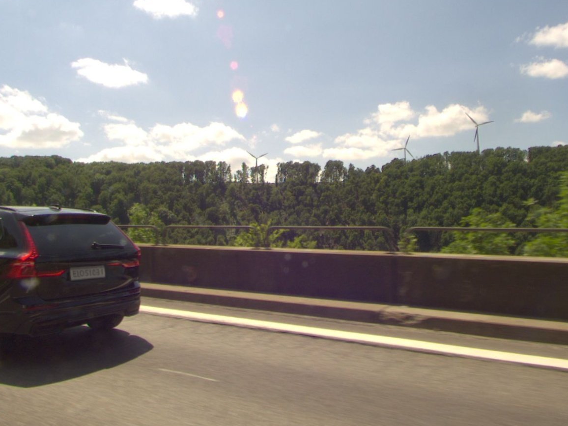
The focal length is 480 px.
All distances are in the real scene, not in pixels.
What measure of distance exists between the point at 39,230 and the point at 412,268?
16.4 ft

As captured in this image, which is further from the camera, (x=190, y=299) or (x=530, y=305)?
(x=190, y=299)

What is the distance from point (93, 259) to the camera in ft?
15.9

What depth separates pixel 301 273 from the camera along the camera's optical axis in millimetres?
8032

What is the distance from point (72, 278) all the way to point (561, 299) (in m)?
5.81

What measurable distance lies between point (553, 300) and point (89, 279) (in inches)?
221

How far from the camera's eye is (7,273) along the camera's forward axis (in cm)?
460

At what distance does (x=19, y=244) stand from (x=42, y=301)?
0.72 meters

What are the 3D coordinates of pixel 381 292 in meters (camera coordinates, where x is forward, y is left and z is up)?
(7.35, -1.47, -1.15)

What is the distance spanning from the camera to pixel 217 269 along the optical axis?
29.2ft

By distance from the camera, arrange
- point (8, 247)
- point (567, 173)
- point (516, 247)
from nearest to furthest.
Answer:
point (8, 247) < point (567, 173) < point (516, 247)

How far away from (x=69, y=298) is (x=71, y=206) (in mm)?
1313

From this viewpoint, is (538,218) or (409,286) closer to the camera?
(409,286)

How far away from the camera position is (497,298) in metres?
6.56

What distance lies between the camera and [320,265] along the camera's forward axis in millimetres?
7882

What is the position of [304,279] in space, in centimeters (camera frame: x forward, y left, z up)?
(798, -34, -106)

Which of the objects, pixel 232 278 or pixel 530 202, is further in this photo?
pixel 530 202

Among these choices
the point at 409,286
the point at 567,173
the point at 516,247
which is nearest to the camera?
the point at 409,286

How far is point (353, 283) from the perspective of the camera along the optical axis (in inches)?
299

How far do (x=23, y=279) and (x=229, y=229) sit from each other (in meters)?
4.69

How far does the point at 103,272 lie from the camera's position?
16.5 feet

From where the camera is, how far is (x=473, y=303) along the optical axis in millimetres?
6688

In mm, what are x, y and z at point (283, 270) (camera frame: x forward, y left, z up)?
(8220, 9, -945)
